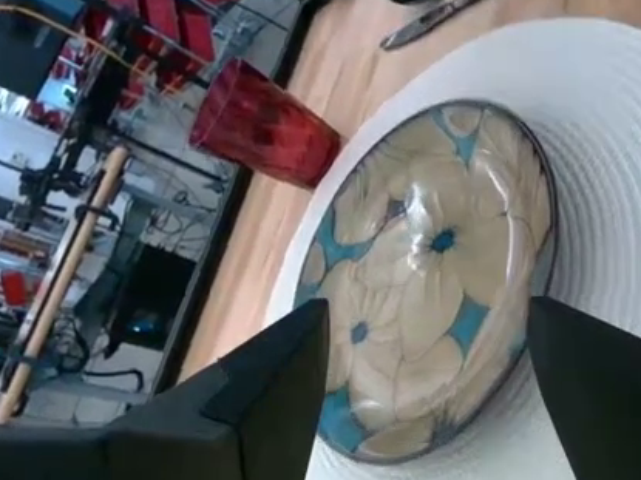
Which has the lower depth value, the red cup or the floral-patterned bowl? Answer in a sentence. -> The floral-patterned bowl is nearer.
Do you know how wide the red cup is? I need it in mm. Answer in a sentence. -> It's about 74mm across.
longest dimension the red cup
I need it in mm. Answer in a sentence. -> I'd guess 135mm.
